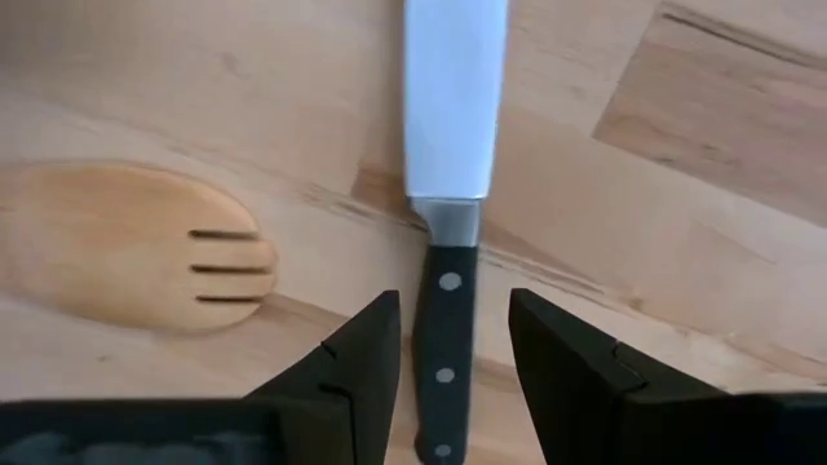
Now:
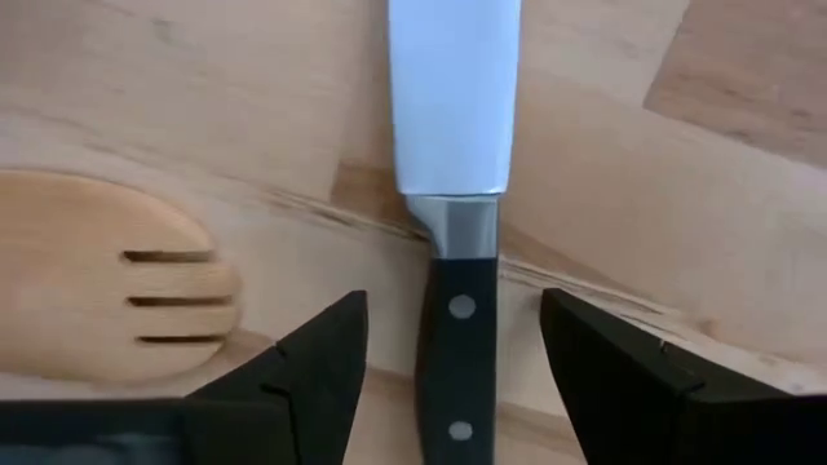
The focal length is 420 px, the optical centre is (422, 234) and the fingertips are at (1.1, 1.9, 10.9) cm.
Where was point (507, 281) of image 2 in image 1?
[484, 262]
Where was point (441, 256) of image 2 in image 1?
[436, 243]
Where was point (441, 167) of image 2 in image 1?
[439, 176]
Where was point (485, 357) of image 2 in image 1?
[465, 319]
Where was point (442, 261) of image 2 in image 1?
[436, 247]
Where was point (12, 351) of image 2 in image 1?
[99, 304]
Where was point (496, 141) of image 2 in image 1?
[480, 160]
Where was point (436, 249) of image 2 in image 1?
[432, 238]
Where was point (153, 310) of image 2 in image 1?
[209, 276]
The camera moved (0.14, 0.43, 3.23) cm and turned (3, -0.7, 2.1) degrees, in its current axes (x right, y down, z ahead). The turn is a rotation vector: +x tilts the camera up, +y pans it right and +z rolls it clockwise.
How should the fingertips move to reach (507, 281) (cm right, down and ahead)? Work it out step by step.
Match in image 1: (484, 262)
Lens distortion: small
With the camera's turn undone = (484, 262) rotated by (-3, 0.7, -2.1) degrees = (491, 282)
Disparity in x = 491 - 507 = -16 px
Pixels from centre = 491 - 422 = 69 px
Depth = (focal length · move right - pixels from centre · move ahead) / disparity = (420 · 0.14 - 69 · 3.23) / (-16) = (58.8 - 222.87) / (-16) = -164.07 / (-16) = 10.3 cm
Right of the camera = (x - centre x) · depth / focal length = (507 - 422) · 10.3 / 420 = 2.1 cm
Down from the camera = (y - centre y) · depth / focal length = (281 - 234) · 10.3 / 420 = 1.2 cm
Offset = (right, down, depth) - fingertips = (2.1, 1.2, 10.3) - (1.1, 1.9, 10.9) = (1.0, -0.7, -0.6) cm
Between the fingers? yes
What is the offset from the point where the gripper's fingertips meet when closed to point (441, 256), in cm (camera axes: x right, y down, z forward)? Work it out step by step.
Match in image 1: (436, 243)
Lens distortion: small
With the camera's turn undone = (436, 243) rotated by (-3, 0.7, -2.1) degrees = (442, 264)
Disparity in y = 264 - 256 = 8 px, too small to triangulate
Estimated depth ≈ 9.4 cm
Right of the camera = (x - centre x) · depth / focal length = (441 - 422) · 9.4 / 420 = 0.4 cm
Down from the camera = (y - centre y) · depth / focal length = (256 - 234) · 9.4 / 420 = 0.5 cm
Offset = (right, down, depth) - fingertips = (0.4, 0.5, 9.4) - (1.1, 1.9, 10.9) = (-0.7, -1.4, -1.5) cm
Between the fingers? maybe
